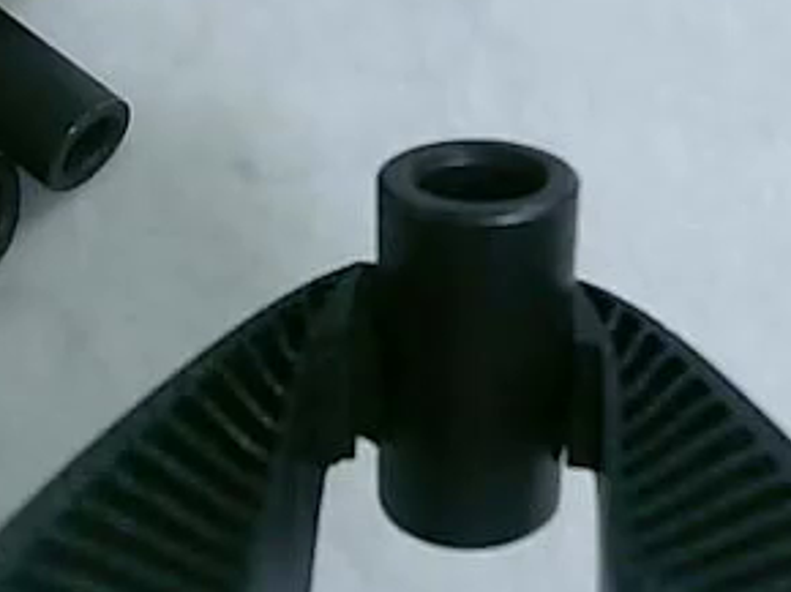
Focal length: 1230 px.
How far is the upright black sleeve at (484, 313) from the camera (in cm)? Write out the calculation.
Physical size ≈ 4.3 cm
Edge pixels: (484, 140), (484, 546)
Apparent size = 546 - 140 = 406 px
Depth = focal length × physical size / apparent size = 1230 × 4.3 / 406 = 13.0 cm
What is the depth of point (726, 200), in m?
0.208
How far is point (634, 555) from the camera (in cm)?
9.1
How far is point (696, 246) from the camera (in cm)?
20.5
